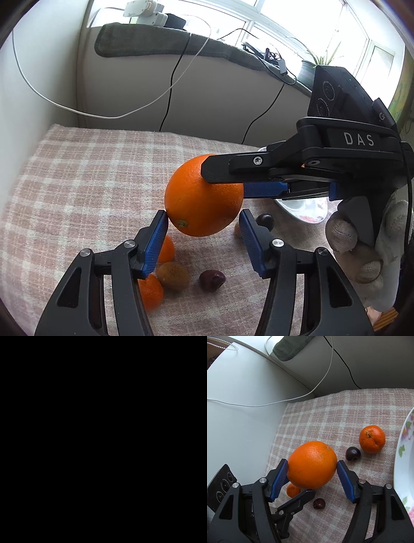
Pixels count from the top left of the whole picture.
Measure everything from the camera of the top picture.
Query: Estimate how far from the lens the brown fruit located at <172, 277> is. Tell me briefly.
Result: The camera is 110mm from the brown fruit located at <172, 277>.
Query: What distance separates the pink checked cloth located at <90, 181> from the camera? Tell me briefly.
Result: The camera is 164mm from the pink checked cloth located at <90, 181>.
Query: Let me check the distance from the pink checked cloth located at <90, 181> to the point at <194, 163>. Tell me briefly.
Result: I'd say 145mm.
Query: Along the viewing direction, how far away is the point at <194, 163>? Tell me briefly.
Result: Estimated at 116mm.
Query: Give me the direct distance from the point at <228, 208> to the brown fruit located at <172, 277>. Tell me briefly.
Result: ~76mm
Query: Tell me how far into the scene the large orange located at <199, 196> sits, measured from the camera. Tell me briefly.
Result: 102mm.
